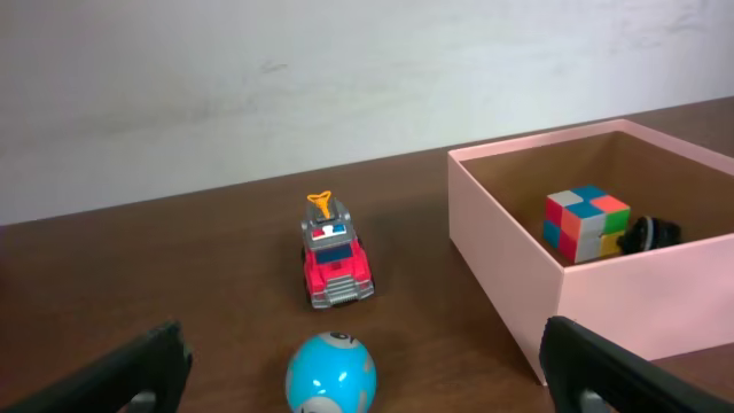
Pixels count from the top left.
Laying a cloth over one half of the frame, left or right, which half leaves the cube at pixel (x=587, y=216) uncovered?
=> Left.
Sweeping your gaze up the frame from its lower edge, which would you notice first, the cube at pixel (x=587, y=216) or the blue ball?
=> The blue ball.
If the blue ball were put where the cube at pixel (x=587, y=216) is and the cube at pixel (x=587, y=216) where the blue ball is, would the cube at pixel (x=587, y=216) be moving away from the camera?
=> No.
If a spotlight sweeping sideways lit the cube at pixel (x=587, y=216) first and then the blue ball, which way was it moving, left or right?
=> Left.
Reading the image line by line, starting at the top like a page of text, which of the toy truck or the cube at pixel (x=587, y=216) comes later?
=> The toy truck.
